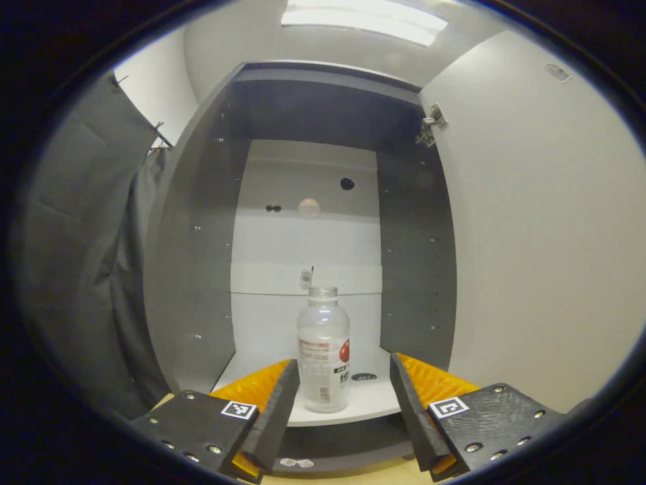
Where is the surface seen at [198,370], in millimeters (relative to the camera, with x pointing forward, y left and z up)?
(207, 174, -197)

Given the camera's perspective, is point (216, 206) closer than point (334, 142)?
Yes

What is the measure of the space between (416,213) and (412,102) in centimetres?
25.8

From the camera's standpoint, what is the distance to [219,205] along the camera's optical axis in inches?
13.84

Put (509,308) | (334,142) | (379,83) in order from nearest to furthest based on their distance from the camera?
(509,308) < (379,83) < (334,142)

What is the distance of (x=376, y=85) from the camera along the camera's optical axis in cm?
30.4

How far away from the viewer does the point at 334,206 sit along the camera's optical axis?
0.526 meters

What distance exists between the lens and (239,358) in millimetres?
390

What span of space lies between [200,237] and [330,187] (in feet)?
1.173

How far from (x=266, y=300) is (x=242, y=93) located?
49.9cm

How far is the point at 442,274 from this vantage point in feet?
0.928

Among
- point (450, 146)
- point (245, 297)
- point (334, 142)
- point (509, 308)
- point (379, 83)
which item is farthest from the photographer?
point (334, 142)

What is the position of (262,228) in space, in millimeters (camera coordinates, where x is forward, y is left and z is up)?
(480, 140, 36)

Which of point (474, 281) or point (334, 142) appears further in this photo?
point (334, 142)

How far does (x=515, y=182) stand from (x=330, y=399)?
0.360m

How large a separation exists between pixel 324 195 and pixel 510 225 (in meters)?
0.428

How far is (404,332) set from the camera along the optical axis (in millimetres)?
372

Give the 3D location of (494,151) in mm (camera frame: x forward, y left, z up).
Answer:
(171, -200, 124)

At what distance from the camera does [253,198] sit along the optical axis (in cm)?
48.9

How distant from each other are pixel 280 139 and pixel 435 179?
42.9 centimetres

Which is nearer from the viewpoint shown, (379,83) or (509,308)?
(509,308)

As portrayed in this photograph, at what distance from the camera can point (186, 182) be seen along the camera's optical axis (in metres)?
0.212

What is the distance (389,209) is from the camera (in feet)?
1.603
